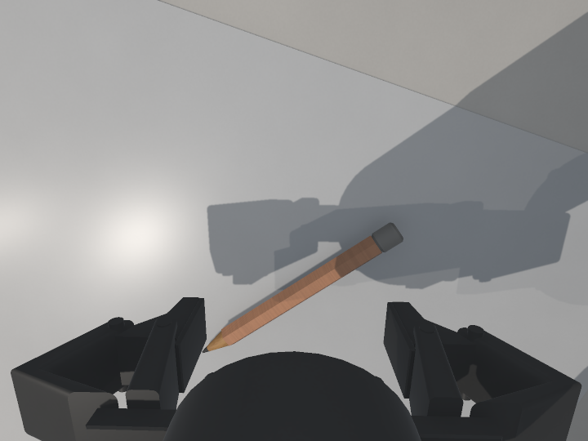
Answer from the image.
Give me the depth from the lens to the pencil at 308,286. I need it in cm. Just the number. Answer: 15.0
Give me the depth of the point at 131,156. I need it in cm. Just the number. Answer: 14.4
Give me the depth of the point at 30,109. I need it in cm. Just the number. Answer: 14.0
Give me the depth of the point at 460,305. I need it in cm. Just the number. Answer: 16.2
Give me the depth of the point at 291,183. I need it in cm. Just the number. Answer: 14.6
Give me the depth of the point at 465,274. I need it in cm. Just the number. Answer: 15.7
